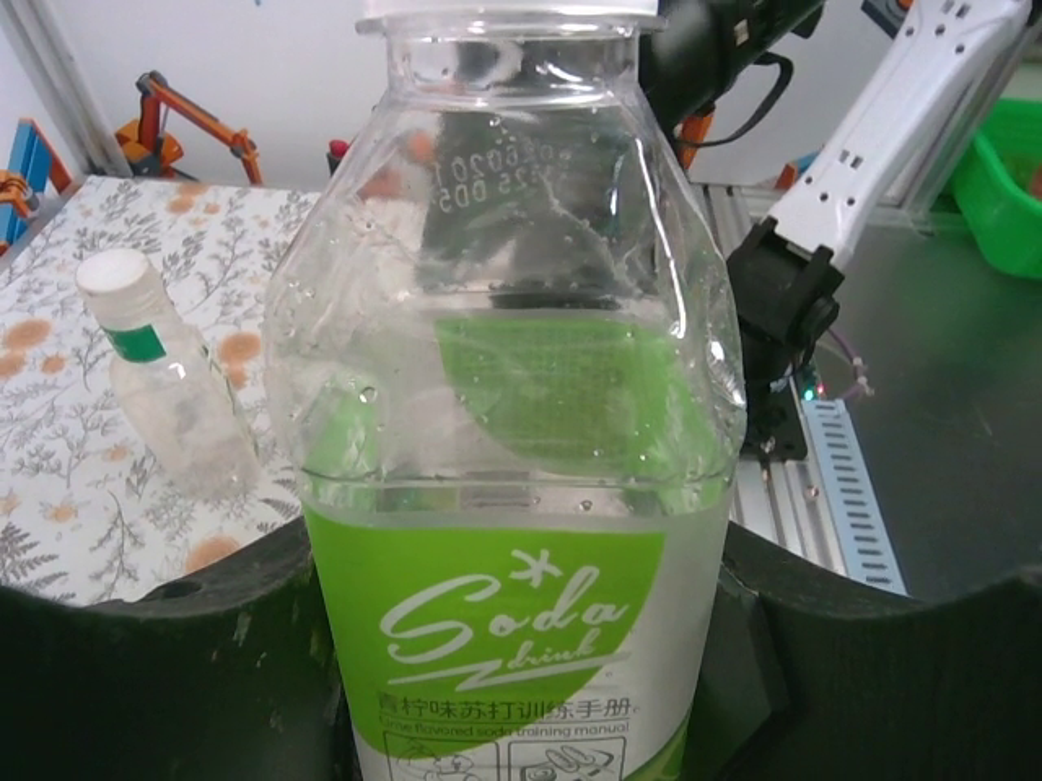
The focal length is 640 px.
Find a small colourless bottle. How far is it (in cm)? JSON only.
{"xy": [176, 399], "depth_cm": 40.4}
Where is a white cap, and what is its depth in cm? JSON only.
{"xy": [121, 275], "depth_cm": 34.8}
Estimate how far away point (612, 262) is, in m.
0.07
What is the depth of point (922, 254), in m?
0.71
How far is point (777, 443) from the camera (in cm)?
53.1
